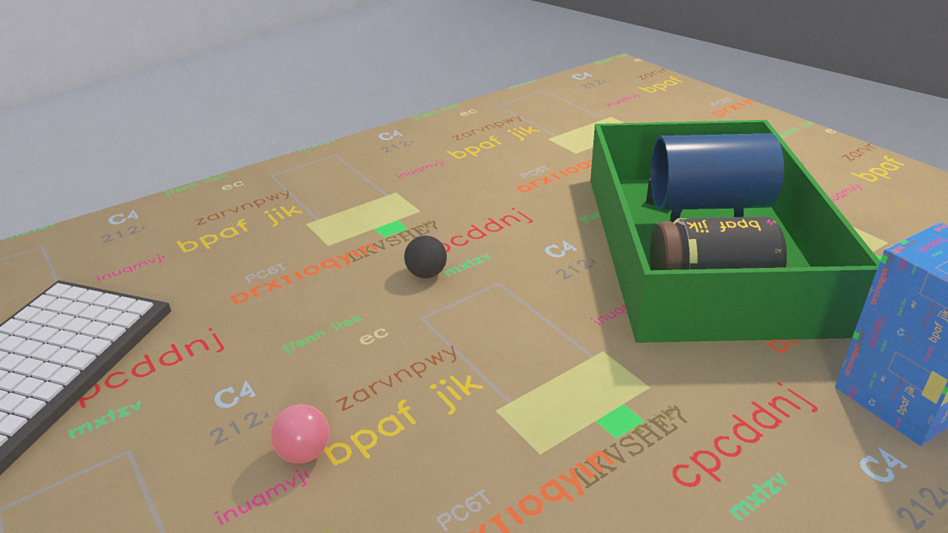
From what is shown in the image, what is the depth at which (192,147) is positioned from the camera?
2513mm

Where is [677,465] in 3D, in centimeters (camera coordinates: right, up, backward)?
(15.0, -14.7, -54.1)

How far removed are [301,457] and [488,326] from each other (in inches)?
8.57

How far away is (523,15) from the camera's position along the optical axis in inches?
144.05

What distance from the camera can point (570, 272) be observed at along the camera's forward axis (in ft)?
2.43

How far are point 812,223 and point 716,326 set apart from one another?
0.586 ft

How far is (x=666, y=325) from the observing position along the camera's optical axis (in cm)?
64.1

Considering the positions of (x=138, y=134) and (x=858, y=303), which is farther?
(x=138, y=134)

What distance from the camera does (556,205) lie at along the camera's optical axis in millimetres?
851

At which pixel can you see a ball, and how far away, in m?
(425,257), 0.711 m

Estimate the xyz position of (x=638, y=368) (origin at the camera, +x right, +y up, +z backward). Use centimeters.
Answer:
(14.1, -8.7, -62.6)

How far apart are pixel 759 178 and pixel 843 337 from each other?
17.0 centimetres

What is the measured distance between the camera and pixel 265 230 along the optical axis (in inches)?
32.29

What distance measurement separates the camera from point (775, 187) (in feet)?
2.36

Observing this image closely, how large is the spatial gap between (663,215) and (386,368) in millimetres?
372

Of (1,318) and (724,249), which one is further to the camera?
(1,318)

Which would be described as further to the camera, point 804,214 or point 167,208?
point 167,208

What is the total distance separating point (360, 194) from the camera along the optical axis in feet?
2.90
